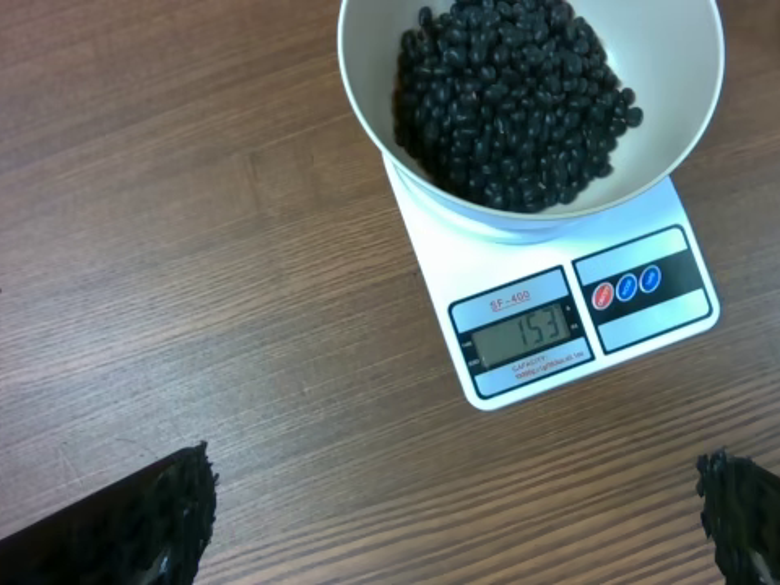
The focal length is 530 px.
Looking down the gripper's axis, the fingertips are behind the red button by 0.193 m.
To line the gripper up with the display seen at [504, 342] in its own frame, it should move 0.019 m to the right and 0.078 m down.
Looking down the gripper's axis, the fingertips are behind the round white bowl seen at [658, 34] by 0.224 m.
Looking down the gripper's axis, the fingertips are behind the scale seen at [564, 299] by 0.190 m.
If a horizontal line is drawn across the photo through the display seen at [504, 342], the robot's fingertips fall below it.
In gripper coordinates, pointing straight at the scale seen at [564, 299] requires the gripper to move down.
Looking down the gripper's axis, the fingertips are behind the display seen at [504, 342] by 0.176 m.
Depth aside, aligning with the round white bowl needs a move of 0.095 m to the right and 0.073 m up.
